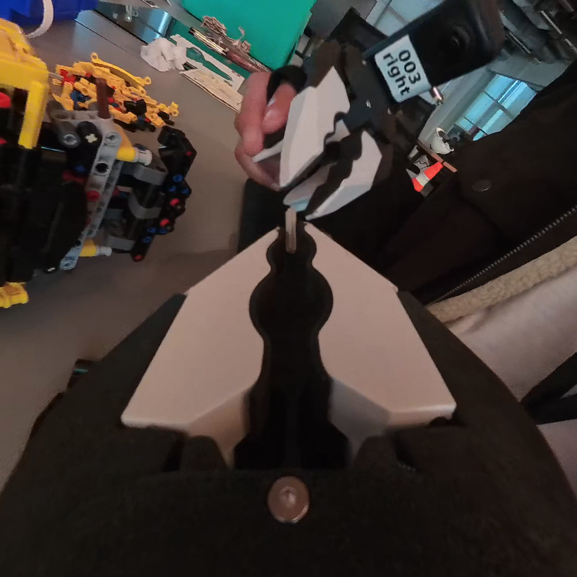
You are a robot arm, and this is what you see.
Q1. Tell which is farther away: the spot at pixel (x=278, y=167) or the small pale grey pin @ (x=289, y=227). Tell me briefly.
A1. The spot at pixel (x=278, y=167), I'd say.

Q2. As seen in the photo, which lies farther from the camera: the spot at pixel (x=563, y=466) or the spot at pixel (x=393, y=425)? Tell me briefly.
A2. I think the spot at pixel (x=563, y=466).

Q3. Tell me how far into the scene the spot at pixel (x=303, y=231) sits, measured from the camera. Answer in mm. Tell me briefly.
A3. Roughly 126 mm.

